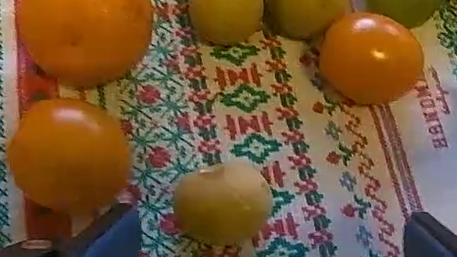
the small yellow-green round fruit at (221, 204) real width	3 cm
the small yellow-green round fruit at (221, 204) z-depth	16 cm
